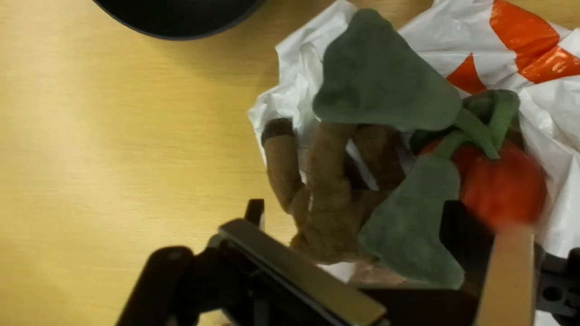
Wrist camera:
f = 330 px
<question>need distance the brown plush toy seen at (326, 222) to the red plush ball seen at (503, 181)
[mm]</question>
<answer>105 millimetres.</answer>
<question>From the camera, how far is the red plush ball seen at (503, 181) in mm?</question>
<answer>190 millimetres.</answer>
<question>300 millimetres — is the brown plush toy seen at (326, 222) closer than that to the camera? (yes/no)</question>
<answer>Yes.</answer>
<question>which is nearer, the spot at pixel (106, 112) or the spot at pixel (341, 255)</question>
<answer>The spot at pixel (341, 255).</answer>
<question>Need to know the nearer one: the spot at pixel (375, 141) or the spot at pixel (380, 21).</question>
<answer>The spot at pixel (380, 21).</answer>
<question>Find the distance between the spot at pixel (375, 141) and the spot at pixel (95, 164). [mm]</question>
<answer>302 millimetres.</answer>
